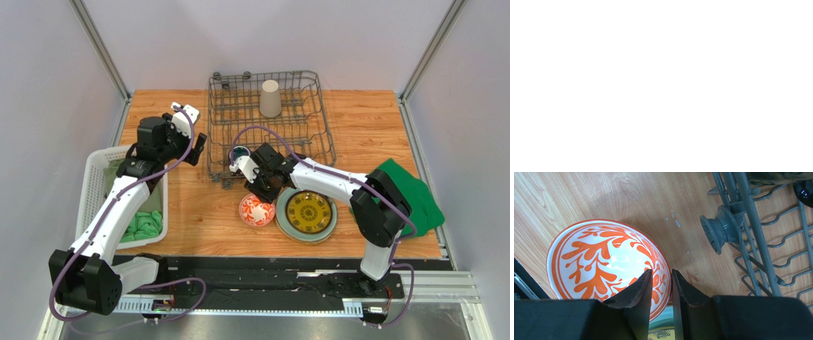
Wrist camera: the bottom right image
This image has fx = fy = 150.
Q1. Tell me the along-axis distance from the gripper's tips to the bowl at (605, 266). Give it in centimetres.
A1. 1.9 cm

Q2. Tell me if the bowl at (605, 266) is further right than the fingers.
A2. no

